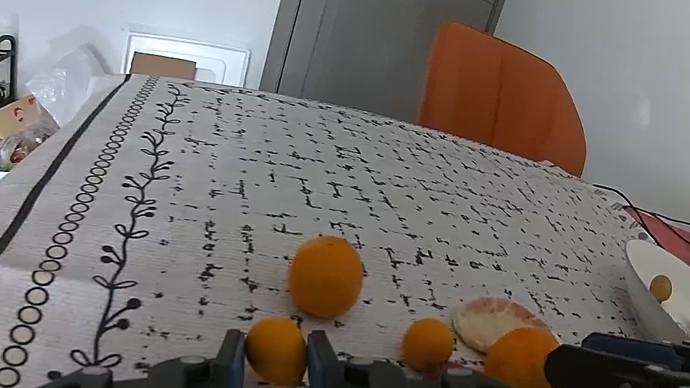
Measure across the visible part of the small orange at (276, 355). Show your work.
Real size ≈ 2.2 cm
Opposite edges: (276, 317), (276, 385)
Size in pixels = 385 - 317 = 68 px
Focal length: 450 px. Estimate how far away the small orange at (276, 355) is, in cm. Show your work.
Distance from the camera = focal length * real size / size in pixels = 450 * 2.2 / 68 = 14.6 cm
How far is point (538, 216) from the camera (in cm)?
39.4
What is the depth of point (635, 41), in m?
0.896
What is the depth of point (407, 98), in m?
1.760
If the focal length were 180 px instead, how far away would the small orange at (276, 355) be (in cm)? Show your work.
Distance from the camera = focal length * real size / size in pixels = 180 * 2.2 / 68 = 5.8 cm
